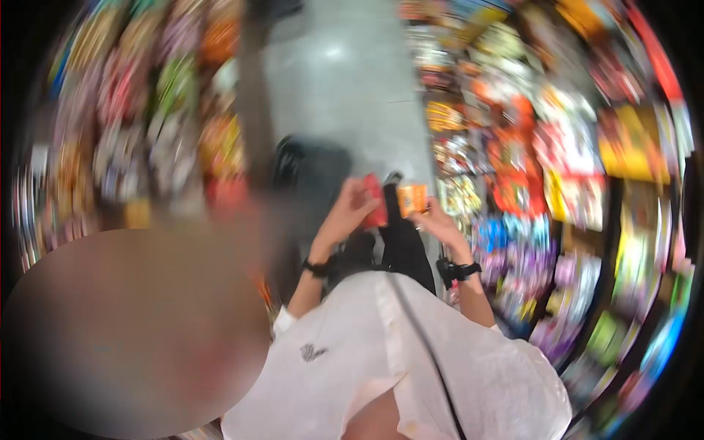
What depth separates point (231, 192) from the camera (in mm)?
841

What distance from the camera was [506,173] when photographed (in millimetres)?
823

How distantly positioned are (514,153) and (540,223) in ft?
1.10

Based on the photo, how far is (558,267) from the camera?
61.6cm

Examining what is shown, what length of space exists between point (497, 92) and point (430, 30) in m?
0.78

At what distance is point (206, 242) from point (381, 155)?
110.7cm

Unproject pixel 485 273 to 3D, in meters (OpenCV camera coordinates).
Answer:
(0.717, 0.352, 1.061)

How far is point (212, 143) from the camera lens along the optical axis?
2.529 ft

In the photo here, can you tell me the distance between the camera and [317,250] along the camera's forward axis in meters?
0.46

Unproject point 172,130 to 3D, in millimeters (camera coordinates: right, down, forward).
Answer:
(-670, -288, 589)

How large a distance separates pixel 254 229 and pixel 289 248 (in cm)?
31.6

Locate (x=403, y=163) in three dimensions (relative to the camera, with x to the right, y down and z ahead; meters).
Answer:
(0.320, -0.300, 1.462)

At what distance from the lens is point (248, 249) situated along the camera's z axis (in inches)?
34.53

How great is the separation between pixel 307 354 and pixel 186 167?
76.6 cm

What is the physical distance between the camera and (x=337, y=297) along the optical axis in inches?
15.29

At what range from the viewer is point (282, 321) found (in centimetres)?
43.0

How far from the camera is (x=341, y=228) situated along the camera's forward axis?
46.3 cm

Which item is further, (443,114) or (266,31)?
(266,31)

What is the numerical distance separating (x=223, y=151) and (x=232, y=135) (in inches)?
3.27
